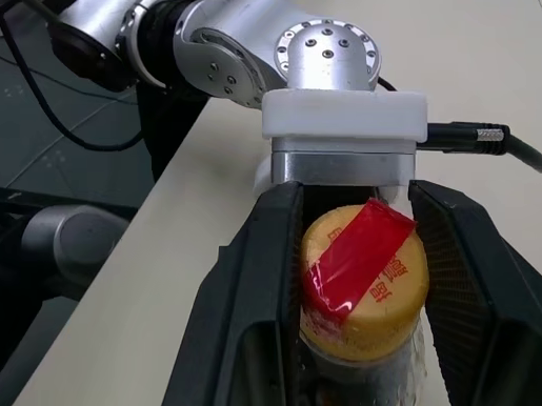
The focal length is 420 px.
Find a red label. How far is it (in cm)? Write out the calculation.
Position in the image: (344, 273)
Edges: (322, 314), (404, 215)
Size in the image = √((404 − 322)² + (314 − 215)²) = 129 px
Actual size ≈ 2.8 cm
Depth = focal length × actual size ÷ size in the image = 420 × 2.8 ÷ 129 = 9.1 cm
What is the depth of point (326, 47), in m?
0.196
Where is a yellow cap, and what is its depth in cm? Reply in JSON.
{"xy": [381, 321], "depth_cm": 8.0}
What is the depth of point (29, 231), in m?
0.374
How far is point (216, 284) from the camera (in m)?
0.065
